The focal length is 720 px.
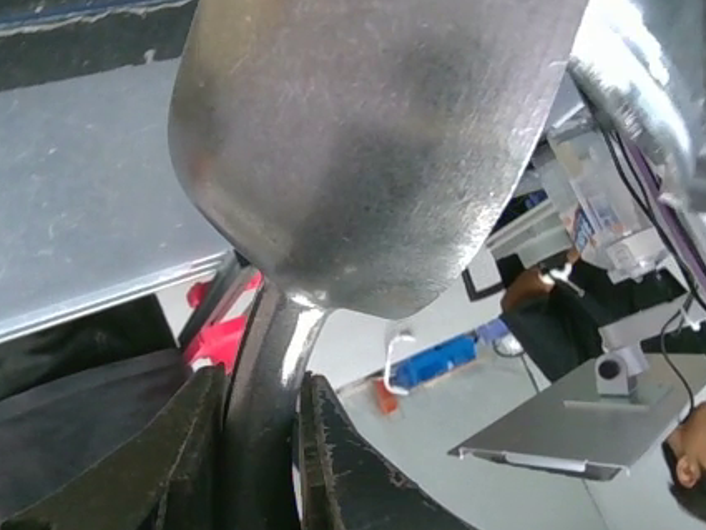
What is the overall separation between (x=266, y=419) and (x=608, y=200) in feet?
2.881

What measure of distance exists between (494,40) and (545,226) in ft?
4.851

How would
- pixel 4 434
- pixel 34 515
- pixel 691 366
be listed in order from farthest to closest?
pixel 4 434 > pixel 691 366 > pixel 34 515

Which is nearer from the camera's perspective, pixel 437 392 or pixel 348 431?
pixel 348 431

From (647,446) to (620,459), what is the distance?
4.8cm

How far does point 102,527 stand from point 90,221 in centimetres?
49.9

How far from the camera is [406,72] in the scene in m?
0.095

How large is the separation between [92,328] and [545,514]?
288.7 cm

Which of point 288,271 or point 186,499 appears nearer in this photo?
point 186,499

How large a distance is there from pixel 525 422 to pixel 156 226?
0.488 meters

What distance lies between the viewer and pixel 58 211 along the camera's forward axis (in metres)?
0.489

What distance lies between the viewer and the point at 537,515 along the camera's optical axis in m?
3.380

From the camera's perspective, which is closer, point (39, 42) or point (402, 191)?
point (402, 191)

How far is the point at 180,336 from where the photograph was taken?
1115 millimetres

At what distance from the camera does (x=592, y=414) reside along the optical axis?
0.840m

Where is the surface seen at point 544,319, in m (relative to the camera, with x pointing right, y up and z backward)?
(0.422, -0.122, -1.626)

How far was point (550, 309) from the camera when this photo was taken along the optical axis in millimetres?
1629

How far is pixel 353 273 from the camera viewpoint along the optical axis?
4.12 inches

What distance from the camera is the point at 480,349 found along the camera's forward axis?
330.7cm

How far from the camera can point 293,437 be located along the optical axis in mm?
113

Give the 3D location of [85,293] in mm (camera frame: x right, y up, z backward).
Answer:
(-269, -28, -699)

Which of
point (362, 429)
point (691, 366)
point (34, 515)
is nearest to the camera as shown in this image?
point (34, 515)

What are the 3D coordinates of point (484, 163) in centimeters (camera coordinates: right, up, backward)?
(1.8, 1.4, -10.0)
